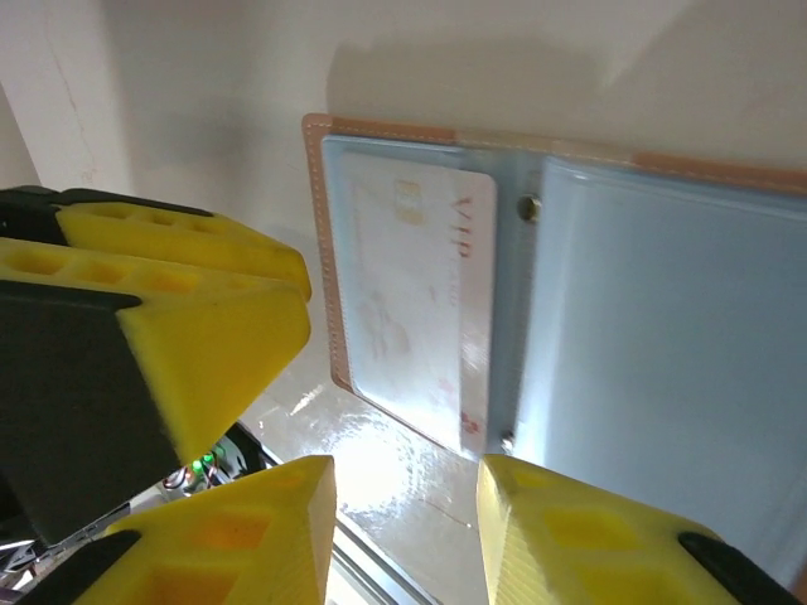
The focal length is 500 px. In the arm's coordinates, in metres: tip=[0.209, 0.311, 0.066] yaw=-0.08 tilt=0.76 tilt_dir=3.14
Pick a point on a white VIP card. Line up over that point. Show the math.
White VIP card: pixel (412, 251)
Where the gripper would land: (534, 372)
Offset right in the image ≈ -0.041 m
Offset up in the image ≈ 0.020 m
Image right, in the arm's axes = (cos(yaw), sin(yaw)) = (cos(-0.08), sin(-0.08)) = (0.997, -0.080)
Image up, in the arm's axes = (-sin(yaw), cos(yaw)) = (0.080, 0.997)
Move = offset right × image right + offset up × image up = -0.041 × (0.997, -0.080) + 0.020 × (0.080, 0.997) = (-0.039, 0.023) m
New position = tip + move = (0.209, 0.311) + (-0.039, 0.023) = (0.170, 0.334) m
Distance to move = √((-0.039)² + 0.023²) = 0.045 m
Lined up to begin with (within 0.02 m)? 0.045 ≥ 0.02, so no
